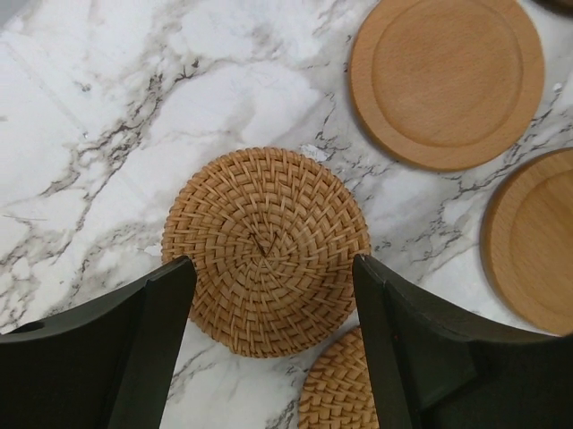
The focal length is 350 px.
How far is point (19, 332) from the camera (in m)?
0.07
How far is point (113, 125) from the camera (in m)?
0.17
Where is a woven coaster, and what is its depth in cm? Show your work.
Position in the image: (271, 230)
Endpoints: (223, 157), (315, 343)
Size in the image = √((315 − 223)² + (343 − 157)²) = 208 px
Real size ≈ 9.8 cm
Distance from the camera = focal length × real size / size in the image = 350 × 9.8 / 208 = 16.5 cm
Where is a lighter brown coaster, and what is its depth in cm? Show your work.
Position in the image: (446, 71)
Endpoints: (350, 85), (543, 85)
Size in the image = 543 − 350 = 193 px
Real size ≈ 8.9 cm
Distance from the camera = focal length × real size / size in the image = 350 × 8.9 / 193 = 16.1 cm
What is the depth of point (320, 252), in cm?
16.3
